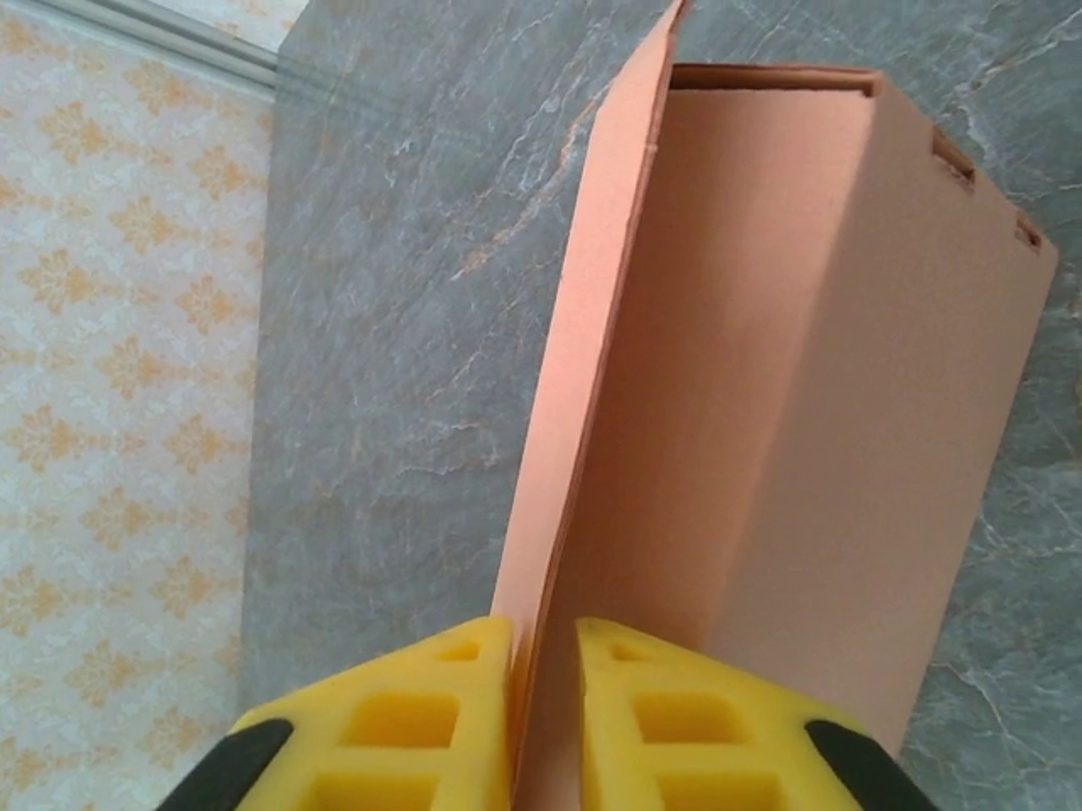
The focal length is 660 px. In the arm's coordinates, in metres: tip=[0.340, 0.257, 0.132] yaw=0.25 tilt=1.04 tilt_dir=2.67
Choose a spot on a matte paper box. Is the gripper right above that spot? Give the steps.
Matte paper box: pixel (795, 424)
Where the gripper would land: (550, 648)
Error right in the picture ≈ 0.028 m
Error up in the picture ≈ 0.030 m
Picture right, in the arm's axes = (cos(yaw), sin(yaw)) = (cos(0.25), sin(0.25)) = (0.969, 0.247)
Picture up, in the arm's axes = (-sin(yaw), cos(yaw)) = (-0.247, 0.969)
Move = error right × picture right + error up × picture up = 0.028 × (0.969, 0.247) + 0.030 × (-0.247, 0.969) = (0.020, 0.036) m
Goal = tip + move = (0.340, 0.257) + (0.020, 0.036) = (0.360, 0.293) m
Length of the move = √(0.020² + 0.036²) = 0.041 m
Lined up (within 0.02 m)? 0.041 ≥ 0.02, so no
